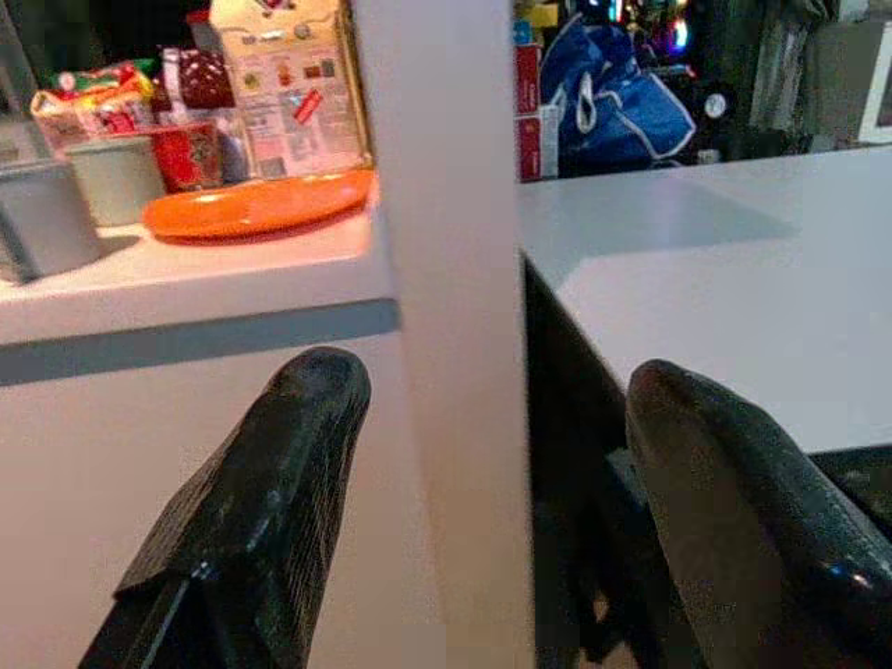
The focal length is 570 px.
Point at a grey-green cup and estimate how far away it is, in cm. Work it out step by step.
Location: (116, 174)
Endpoints: (105, 140), (134, 221)
Size in pixels = sqrt((134 - 105)^2 + (221 - 140)^2) = 86 px
Actual size ≈ 8.0 cm
Distance = focal length * actual size / size in pixels = 570 * 8.0 / 86 = 53.0 cm
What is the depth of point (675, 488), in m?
0.085
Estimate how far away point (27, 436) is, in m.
0.449
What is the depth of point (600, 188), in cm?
82.2
